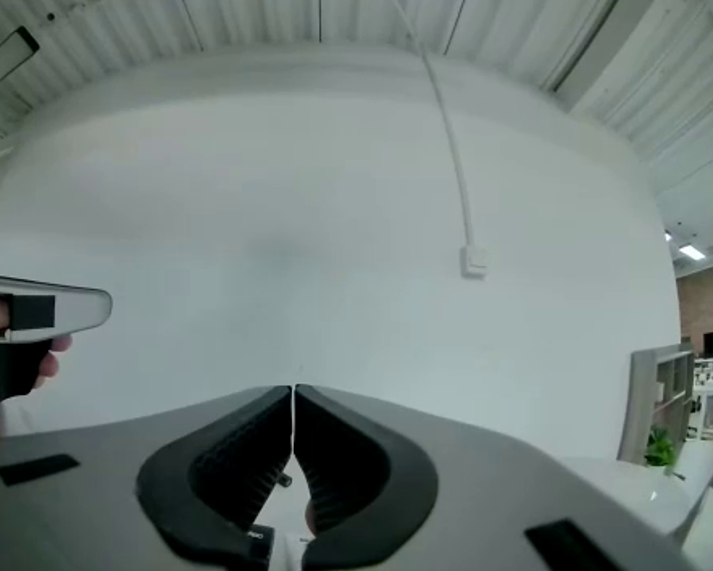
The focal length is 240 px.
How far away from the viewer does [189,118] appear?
733mm

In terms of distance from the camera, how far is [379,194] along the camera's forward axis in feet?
2.579

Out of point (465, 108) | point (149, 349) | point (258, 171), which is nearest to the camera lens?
point (149, 349)

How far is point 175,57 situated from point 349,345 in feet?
5.893

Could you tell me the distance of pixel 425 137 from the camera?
870mm

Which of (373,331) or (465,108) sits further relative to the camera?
(465,108)

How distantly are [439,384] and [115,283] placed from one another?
1.102 meters

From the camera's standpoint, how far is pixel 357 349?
2.239 feet

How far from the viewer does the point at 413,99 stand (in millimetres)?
913

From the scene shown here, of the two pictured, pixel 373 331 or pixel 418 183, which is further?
pixel 418 183

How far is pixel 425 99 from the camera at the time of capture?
924 millimetres

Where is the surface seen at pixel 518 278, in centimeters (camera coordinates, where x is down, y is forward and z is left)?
(-1.8, 81.8, -56.9)

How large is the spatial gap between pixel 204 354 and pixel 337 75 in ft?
4.126

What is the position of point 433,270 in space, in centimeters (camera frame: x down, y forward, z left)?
(-4.6, 76.6, -23.8)

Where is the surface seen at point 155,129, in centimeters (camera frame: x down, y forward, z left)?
(-68.8, 69.7, 83.9)

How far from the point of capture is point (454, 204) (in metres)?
0.828

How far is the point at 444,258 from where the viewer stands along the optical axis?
0.780 meters

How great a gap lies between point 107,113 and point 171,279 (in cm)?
115.6

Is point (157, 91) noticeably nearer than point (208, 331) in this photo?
No

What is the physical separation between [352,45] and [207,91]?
0.793 metres

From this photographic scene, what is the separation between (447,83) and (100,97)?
6.470 feet

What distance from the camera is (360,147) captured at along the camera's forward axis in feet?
2.668

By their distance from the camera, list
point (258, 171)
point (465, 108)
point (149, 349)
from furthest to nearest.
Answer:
point (465, 108) > point (258, 171) > point (149, 349)
